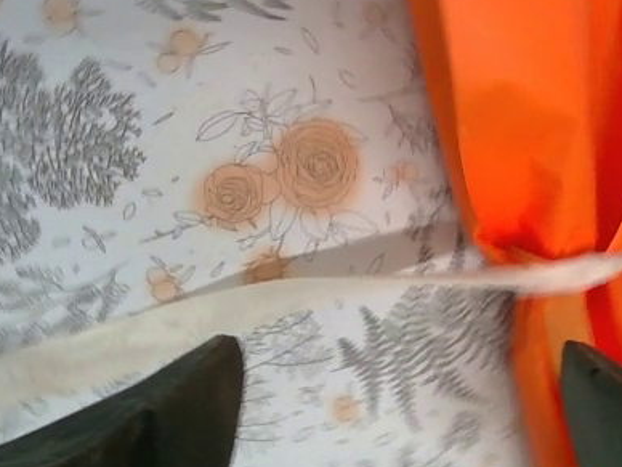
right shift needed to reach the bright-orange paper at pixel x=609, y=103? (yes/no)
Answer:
Yes
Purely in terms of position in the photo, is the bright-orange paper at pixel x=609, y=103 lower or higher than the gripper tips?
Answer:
Higher
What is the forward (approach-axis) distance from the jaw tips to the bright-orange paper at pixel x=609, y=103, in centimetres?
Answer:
18 cm
